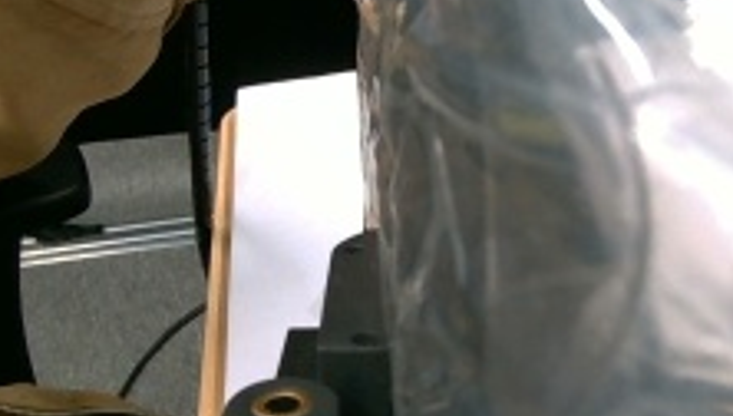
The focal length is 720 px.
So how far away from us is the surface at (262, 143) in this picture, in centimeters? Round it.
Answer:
Roughly 48 cm
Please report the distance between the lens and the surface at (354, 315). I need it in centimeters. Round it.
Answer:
Roughly 9 cm
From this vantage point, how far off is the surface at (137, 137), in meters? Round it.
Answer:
Roughly 1.61 m
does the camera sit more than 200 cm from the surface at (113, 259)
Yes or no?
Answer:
No
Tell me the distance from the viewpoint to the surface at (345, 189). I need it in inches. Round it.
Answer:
Roughly 17 in
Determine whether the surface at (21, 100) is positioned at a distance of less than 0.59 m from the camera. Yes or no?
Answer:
Yes
